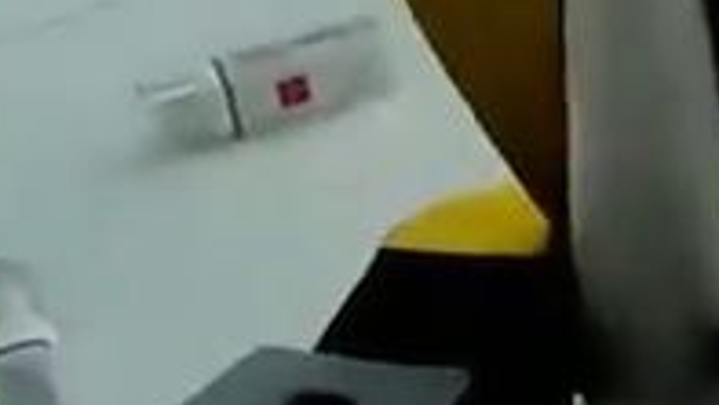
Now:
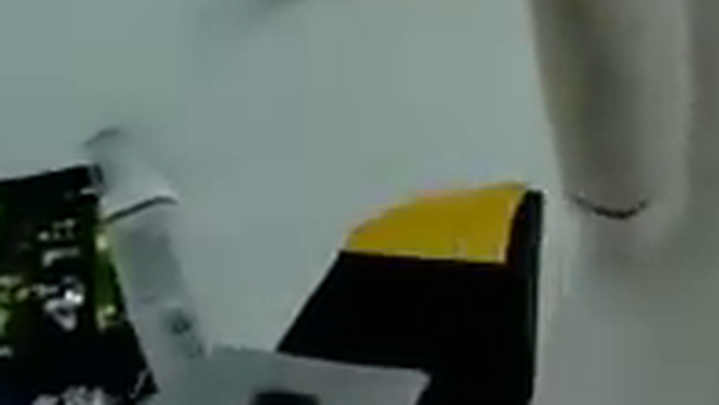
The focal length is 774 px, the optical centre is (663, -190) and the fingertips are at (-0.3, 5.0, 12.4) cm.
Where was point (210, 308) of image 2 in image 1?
out of view
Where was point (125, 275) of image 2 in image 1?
out of view
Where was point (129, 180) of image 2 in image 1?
[11, 317]
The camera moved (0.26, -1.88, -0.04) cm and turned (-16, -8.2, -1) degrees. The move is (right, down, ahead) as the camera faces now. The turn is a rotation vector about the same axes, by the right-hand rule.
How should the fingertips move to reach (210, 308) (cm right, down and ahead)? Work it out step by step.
In image 1: out of view, so can't triangulate
Depth ≈ 16.7 cm
Right of the camera ≈ -13.7 cm
Down from the camera ≈ 15.0 cm
From the fingertips = (right, down, depth) − fingertips = (-13.7, 15.0, 16.7) − (-0.3, 5.0, 12.4) = (-13.4, 10.0, 4.3) cm
Between the fingers? no
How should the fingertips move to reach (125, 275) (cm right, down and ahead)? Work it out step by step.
In image 1: out of view, so can't triangulate
Depth ≈ 14.6 cm
Right of the camera ≈ -15.0 cm
Down from the camera ≈ 12.9 cm
From the fingertips = (right, down, depth) − fingertips = (-15.0, 12.9, 14.6) − (-0.3, 5.0, 12.4) = (-14.7, 7.9, 2.2) cm
Between the fingers? no
